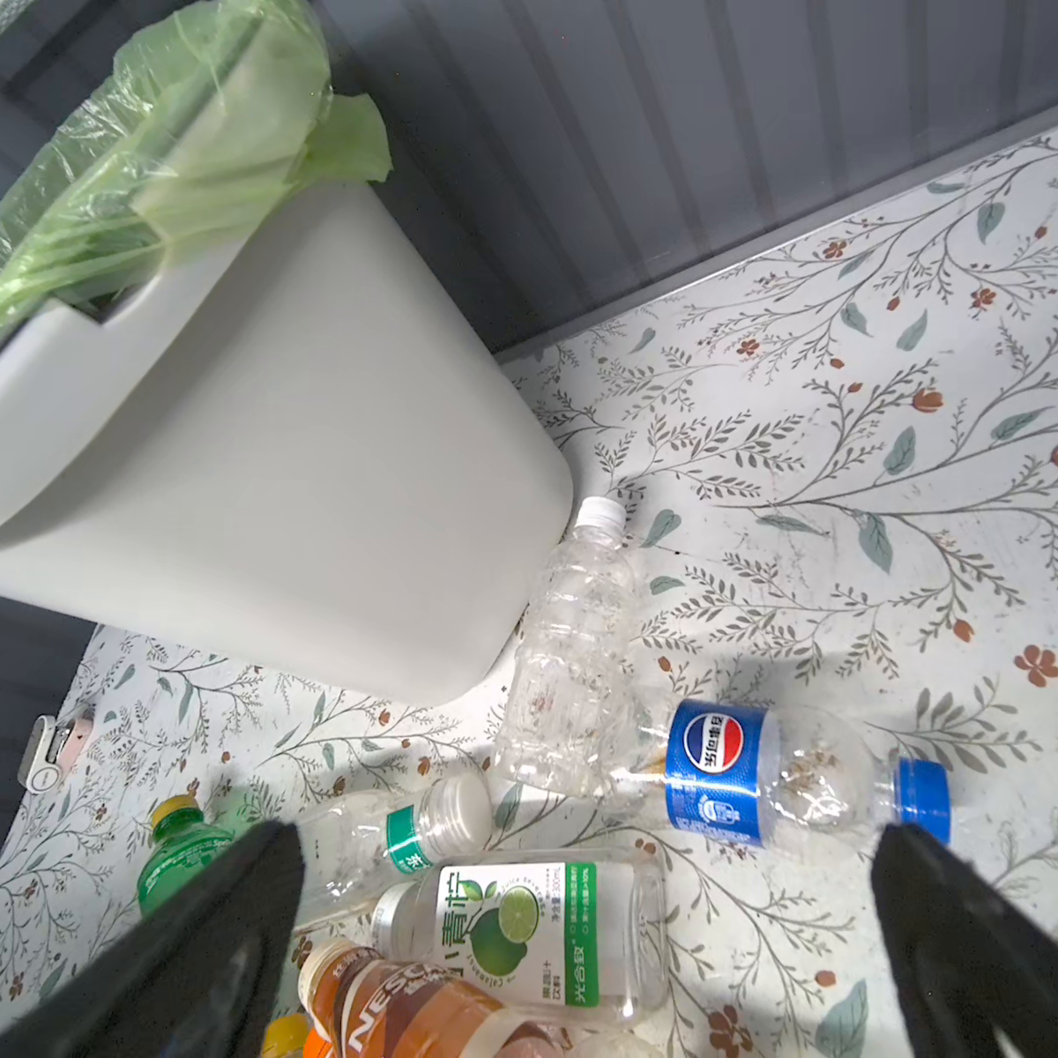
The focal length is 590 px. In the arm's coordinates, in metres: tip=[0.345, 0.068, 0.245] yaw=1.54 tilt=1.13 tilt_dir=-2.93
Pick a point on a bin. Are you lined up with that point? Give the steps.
Bin: pixel (233, 460)
Where the gripper would land if lowered vertically: (818, 913)
Gap right in the image: about -0.155 m
Gap up in the image: about 0.138 m
Image right, in the arm's axes = (cos(yaw), sin(yaw)) = (cos(1.54), sin(1.54)) = (0.031, 1.000)
Image up, in the arm's axes = (-sin(yaw), cos(yaw)) = (-1.000, 0.031)
Move = gap right * image right + gap up * image up = -0.155 * (0.031, 1.000) + 0.138 * (-1.000, 0.031) = (-0.143, -0.151) m
New position = tip + move = (0.345, 0.068) + (-0.143, -0.151) = (0.202, -0.083) m
Distance to move = sqrt((-0.143)^2 + (-0.151)^2) = 0.208 m
Lined up (within 0.02 m)? 0.208 >= 0.02, so no
